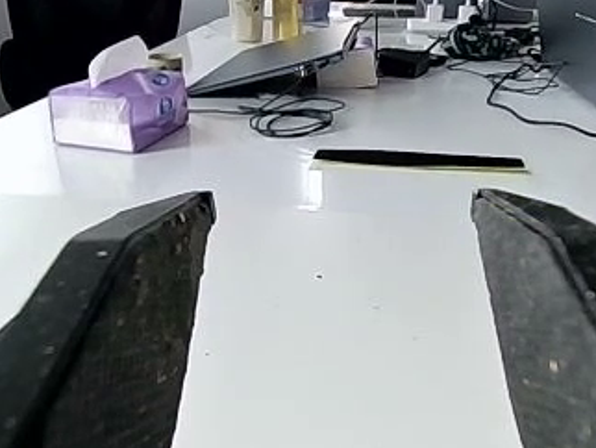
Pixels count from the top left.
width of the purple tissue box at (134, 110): 3.2 in.
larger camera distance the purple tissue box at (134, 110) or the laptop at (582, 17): The laptop.
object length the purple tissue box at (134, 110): 5.7 in.
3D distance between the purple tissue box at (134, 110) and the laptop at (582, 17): 23.9 in.
